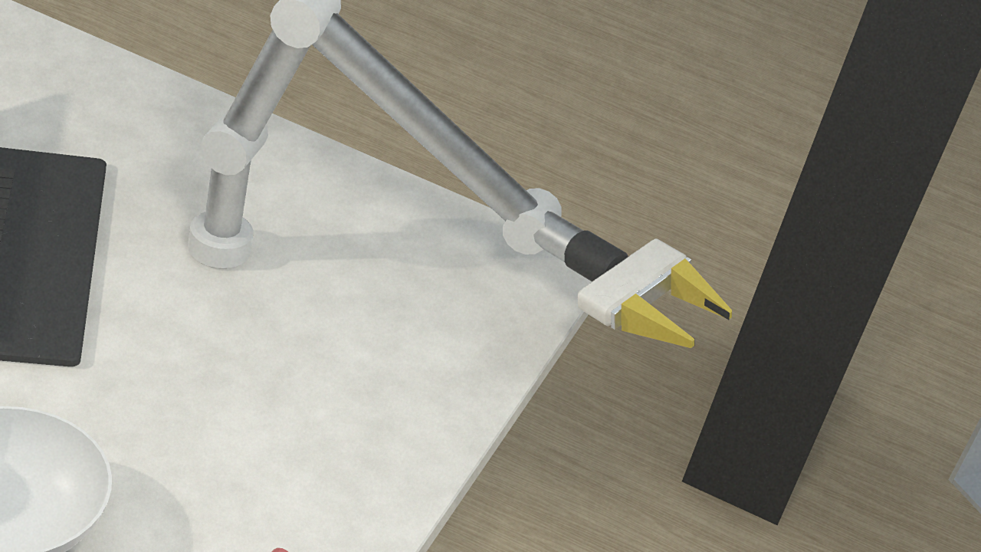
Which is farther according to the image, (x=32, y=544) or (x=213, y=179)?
(x=213, y=179)

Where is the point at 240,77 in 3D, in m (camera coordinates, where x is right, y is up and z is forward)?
(-0.497, 0.395, 3.438)

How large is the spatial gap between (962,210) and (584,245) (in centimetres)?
195.6

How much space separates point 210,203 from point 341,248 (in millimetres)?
176

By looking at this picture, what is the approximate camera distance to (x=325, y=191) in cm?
205.9

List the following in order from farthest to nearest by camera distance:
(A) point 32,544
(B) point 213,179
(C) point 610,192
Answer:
1. (C) point 610,192
2. (B) point 213,179
3. (A) point 32,544

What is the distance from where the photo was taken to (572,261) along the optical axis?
187.6 cm

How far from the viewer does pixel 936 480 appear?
2.916 m

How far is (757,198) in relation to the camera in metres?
3.482

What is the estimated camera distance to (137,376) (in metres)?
1.746

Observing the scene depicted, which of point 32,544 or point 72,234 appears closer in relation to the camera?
point 32,544

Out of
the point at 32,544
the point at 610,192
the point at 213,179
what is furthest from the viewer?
the point at 610,192

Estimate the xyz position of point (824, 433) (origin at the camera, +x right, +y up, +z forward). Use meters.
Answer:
(0.568, -0.268, 2.951)

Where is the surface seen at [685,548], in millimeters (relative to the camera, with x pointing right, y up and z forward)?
(300, -419, 2666)

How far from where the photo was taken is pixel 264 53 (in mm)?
1749

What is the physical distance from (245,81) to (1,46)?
52.3 cm

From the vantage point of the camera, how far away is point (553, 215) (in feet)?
6.279

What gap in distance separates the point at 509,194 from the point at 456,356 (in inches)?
7.33

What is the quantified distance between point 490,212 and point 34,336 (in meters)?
0.594

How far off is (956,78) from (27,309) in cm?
121.3

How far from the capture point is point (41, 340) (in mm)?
1741

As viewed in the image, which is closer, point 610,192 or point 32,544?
point 32,544

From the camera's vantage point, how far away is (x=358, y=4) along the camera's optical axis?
3.759 metres
